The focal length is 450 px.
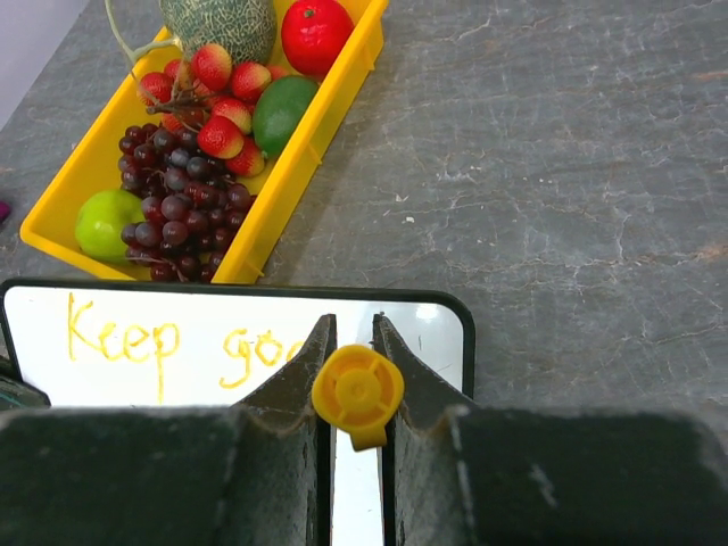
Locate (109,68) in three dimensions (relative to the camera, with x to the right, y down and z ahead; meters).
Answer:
(-0.346, -0.281, 0.603)

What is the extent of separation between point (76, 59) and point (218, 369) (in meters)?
0.61

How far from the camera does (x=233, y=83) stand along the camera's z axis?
1.401 ft

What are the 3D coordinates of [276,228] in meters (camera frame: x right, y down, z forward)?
(-0.078, -0.042, 0.409)

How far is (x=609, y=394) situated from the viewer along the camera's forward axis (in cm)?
30.7

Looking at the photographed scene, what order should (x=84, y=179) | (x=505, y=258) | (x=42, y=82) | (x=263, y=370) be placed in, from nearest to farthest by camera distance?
(x=263, y=370), (x=505, y=258), (x=84, y=179), (x=42, y=82)

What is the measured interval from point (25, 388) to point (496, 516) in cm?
35.4

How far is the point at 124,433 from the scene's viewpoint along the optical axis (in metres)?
0.03

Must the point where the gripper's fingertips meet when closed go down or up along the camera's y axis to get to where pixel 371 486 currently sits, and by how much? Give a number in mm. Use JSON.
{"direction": "down", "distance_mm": 100}

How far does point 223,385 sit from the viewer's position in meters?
0.26

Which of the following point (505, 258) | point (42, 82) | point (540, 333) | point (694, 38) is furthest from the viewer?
point (42, 82)

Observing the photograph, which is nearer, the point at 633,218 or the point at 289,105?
the point at 633,218

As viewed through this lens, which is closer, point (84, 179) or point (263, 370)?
point (263, 370)

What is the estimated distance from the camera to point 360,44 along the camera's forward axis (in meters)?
0.42

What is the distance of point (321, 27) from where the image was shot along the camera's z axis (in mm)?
430

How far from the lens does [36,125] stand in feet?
1.95

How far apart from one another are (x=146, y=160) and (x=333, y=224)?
0.20 metres

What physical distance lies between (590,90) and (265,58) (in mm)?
333

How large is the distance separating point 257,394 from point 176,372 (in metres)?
0.20

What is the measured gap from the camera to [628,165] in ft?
1.21

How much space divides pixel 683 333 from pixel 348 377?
32.6cm

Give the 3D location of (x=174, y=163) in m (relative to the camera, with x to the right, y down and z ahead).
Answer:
(-0.174, -0.102, 0.410)

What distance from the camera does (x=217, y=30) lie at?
43.1 centimetres

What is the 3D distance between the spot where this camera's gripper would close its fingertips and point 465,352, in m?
0.09

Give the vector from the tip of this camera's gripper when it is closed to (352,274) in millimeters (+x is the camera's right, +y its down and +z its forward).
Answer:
(-7, -17, 243)

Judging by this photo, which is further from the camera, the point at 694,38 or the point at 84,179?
the point at 84,179

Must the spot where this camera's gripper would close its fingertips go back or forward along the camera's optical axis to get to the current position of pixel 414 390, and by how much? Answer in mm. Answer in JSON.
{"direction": "back", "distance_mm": 62}
